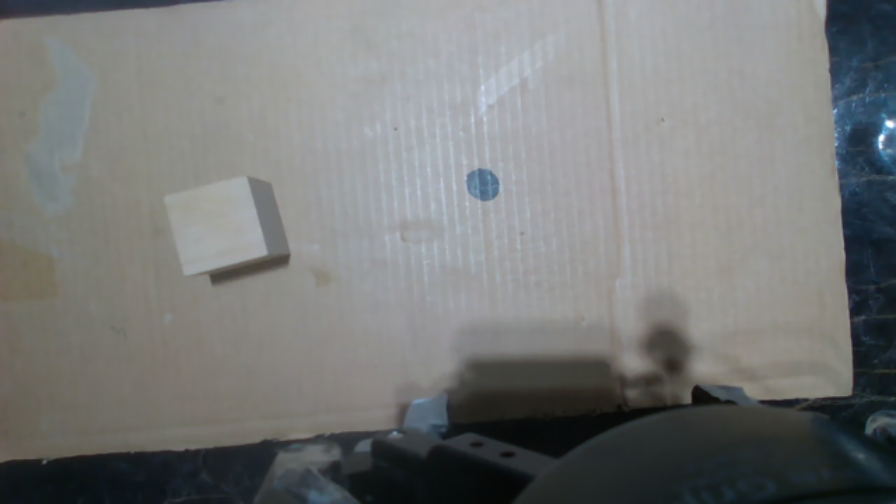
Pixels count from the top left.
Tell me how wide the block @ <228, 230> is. 6.2cm
